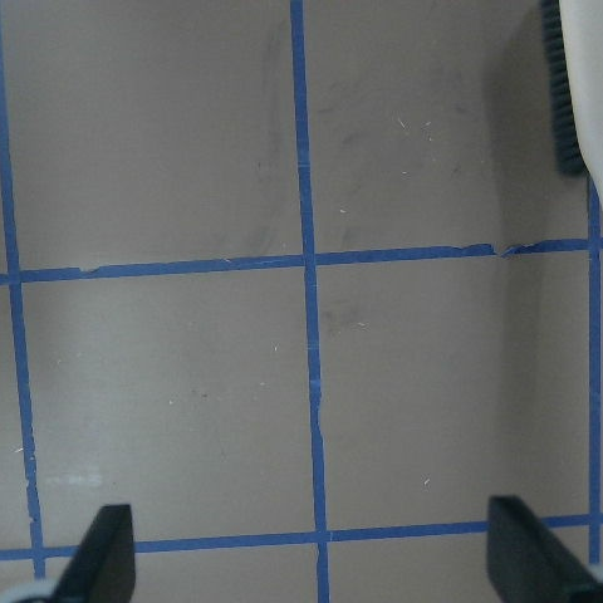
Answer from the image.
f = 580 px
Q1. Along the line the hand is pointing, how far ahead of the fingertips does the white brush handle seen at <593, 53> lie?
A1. 0.28 metres from the fingertips.

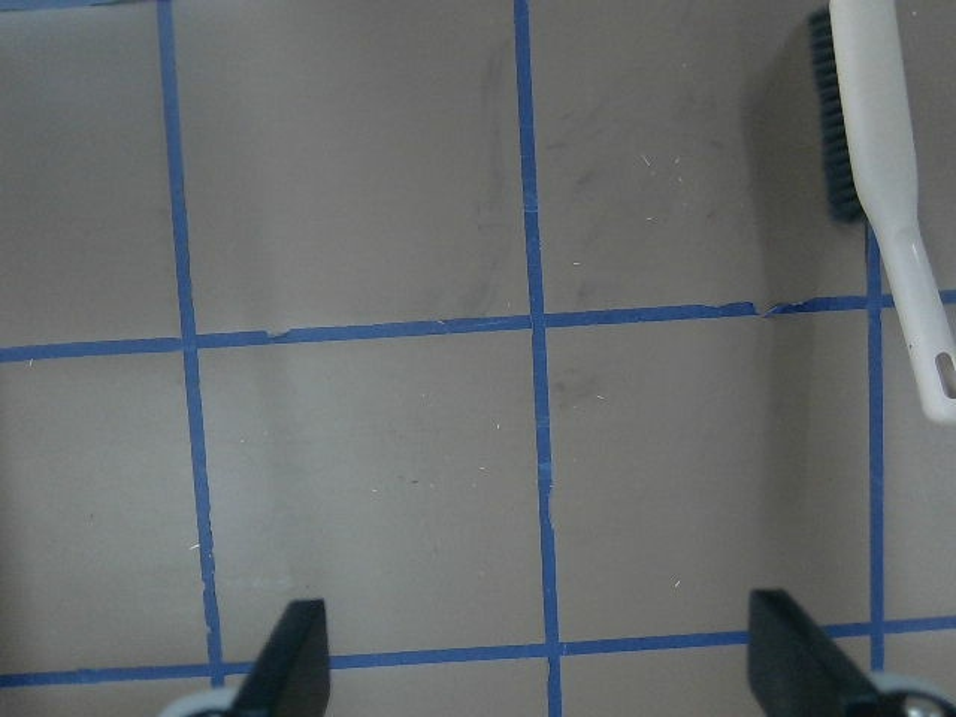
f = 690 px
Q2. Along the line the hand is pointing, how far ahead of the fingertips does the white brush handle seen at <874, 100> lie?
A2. 0.29 metres from the fingertips.

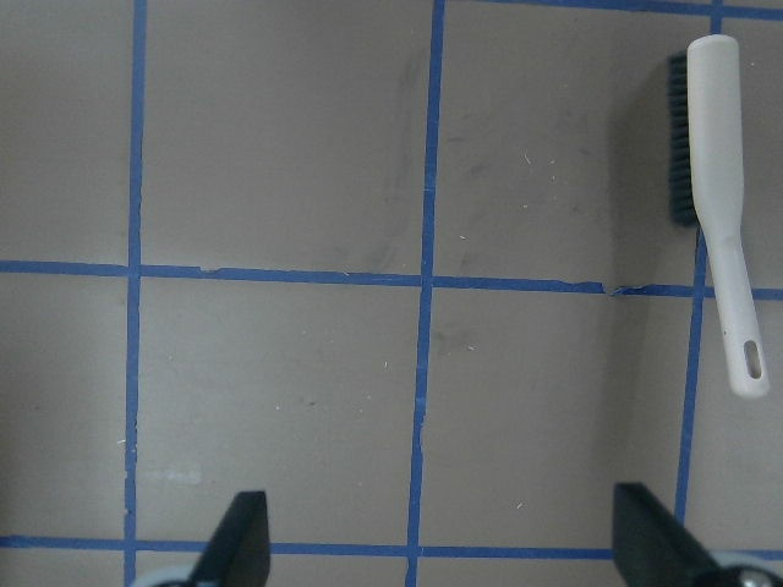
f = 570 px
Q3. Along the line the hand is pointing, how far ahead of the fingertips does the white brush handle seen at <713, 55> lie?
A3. 0.29 metres from the fingertips.

